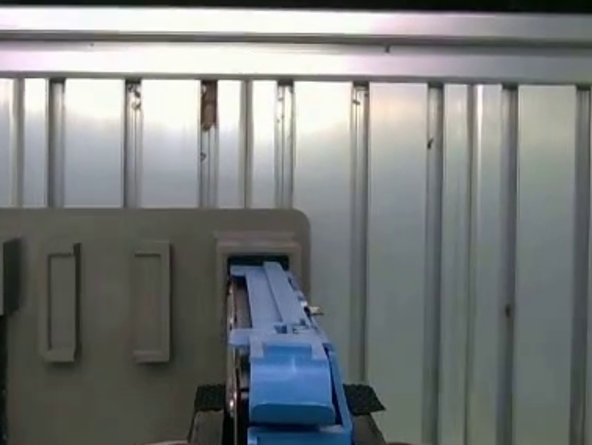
1. Give me the range from the camera to the point at <301, 257>. Measure in cm.
32.5
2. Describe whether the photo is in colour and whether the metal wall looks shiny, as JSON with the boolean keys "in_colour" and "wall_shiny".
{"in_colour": true, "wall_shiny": true}
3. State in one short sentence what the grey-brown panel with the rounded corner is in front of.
The grey-brown panel is in front of a ribbed metallic wall.
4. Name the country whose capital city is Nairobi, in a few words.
Kenya
5. What depth would a depth sensor at the camera report for the point at <464, 223>? Measure in cm.
33.9
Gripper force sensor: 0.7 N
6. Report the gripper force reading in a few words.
0.7 N
7. How much distance lies between the point at <501, 58> and the spot at <105, 326>, point to point? Measure in cm.
24.9
8. Depth to the spot at <105, 326>, please. Measure in cm.
31.4
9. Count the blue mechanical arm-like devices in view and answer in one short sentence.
There is one blue arm-like device in view.
